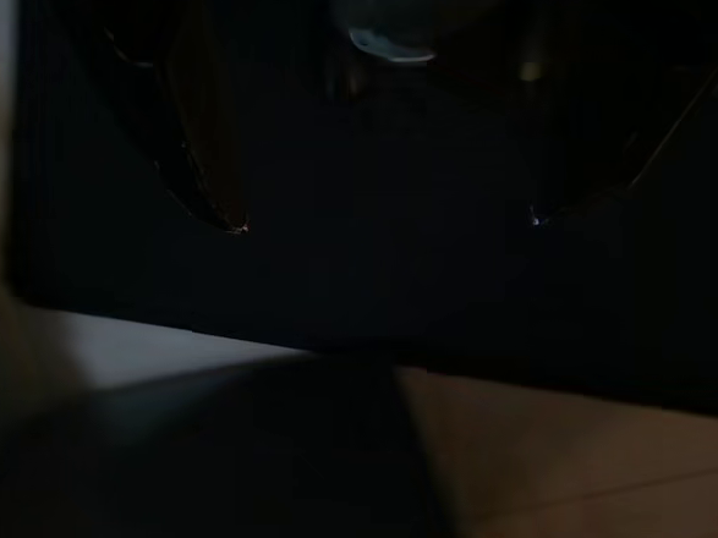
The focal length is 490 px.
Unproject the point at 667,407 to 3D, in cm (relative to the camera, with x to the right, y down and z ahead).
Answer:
(56.1, 25.3, 88.4)

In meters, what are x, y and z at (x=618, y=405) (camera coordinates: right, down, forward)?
(0.467, 0.246, 0.875)

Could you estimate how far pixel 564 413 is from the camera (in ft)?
2.852

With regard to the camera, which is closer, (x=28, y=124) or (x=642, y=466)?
(x=28, y=124)

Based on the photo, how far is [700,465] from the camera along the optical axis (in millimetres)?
920

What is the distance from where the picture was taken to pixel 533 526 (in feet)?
3.009

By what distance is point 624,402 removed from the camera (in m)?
0.875

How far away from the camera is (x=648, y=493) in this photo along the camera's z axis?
36.35 inches

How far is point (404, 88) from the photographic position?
0.658 m

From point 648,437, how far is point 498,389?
313 millimetres

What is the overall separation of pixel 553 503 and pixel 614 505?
12.4 cm

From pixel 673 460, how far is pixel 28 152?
118.1 cm

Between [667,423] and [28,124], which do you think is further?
[667,423]

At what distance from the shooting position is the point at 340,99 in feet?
2.142

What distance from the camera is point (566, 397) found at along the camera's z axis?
2.831ft

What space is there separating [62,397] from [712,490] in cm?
118.8

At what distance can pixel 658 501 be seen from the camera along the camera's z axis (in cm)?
93.0

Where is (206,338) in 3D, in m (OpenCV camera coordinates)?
(-0.230, 0.104, 0.729)

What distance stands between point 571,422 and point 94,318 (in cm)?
81.8

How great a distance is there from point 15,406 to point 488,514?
0.842m
